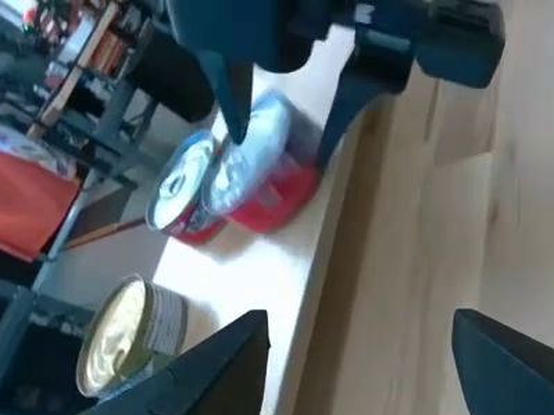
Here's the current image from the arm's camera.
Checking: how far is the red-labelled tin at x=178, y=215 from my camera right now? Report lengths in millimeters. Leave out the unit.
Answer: 319
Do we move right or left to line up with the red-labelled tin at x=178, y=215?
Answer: left
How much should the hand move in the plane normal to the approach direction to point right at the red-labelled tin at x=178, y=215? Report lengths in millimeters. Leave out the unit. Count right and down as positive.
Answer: [-115, 28]
